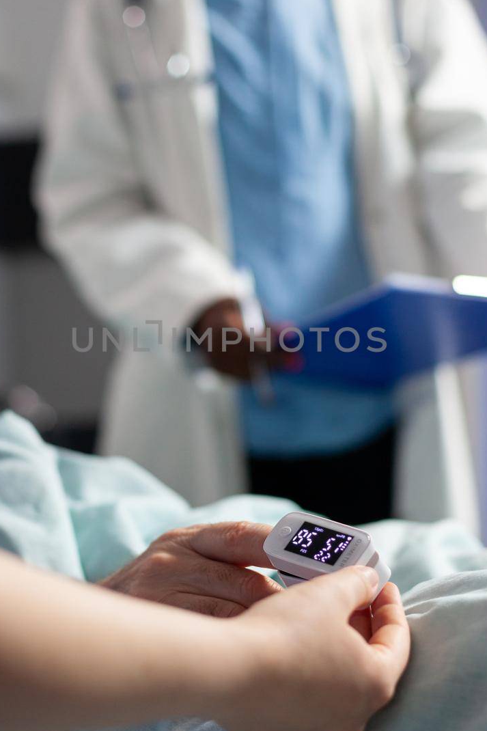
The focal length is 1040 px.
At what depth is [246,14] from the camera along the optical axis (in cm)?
123

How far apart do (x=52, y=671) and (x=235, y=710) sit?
7cm

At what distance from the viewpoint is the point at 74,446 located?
1785 millimetres

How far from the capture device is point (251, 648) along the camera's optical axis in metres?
0.33

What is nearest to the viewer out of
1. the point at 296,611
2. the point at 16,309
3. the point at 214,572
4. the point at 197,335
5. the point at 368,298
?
the point at 296,611

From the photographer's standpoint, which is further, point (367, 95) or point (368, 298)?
point (367, 95)

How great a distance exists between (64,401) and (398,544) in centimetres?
158

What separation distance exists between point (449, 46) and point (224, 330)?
48cm

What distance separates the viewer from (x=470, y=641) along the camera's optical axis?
40 centimetres

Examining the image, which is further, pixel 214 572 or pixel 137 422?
pixel 137 422

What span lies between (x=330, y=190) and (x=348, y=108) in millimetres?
100

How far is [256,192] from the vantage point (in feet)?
4.00

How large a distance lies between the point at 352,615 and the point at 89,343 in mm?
1408

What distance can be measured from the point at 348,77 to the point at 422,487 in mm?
483

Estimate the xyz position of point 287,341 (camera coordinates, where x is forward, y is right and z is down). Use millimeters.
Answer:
(973, 41, -23)

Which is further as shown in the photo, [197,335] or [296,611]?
[197,335]

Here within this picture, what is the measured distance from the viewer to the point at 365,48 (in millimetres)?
1228

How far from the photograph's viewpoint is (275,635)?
336 mm

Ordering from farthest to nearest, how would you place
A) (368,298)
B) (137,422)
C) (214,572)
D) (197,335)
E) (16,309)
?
(16,309) → (137,422) → (197,335) → (368,298) → (214,572)

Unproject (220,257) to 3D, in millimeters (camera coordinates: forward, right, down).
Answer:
(1164, -26, -121)

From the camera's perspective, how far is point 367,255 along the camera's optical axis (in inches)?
49.0

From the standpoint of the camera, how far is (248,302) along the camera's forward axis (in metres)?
1.07

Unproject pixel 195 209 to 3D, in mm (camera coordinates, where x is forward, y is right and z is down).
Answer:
(1226, -57, -185)
